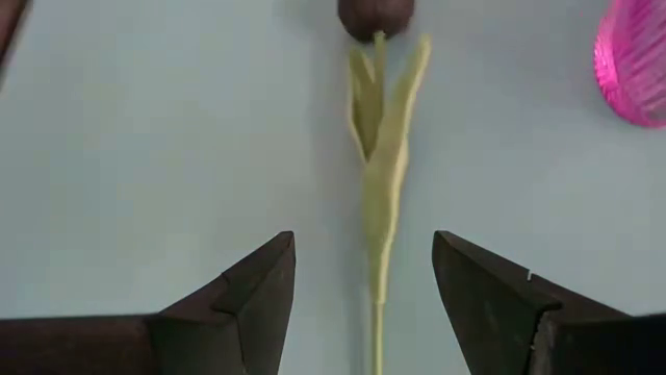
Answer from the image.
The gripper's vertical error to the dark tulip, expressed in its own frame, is 7.5 cm up.
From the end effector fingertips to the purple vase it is 12.1 cm.
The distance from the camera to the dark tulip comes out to 15.5 cm.
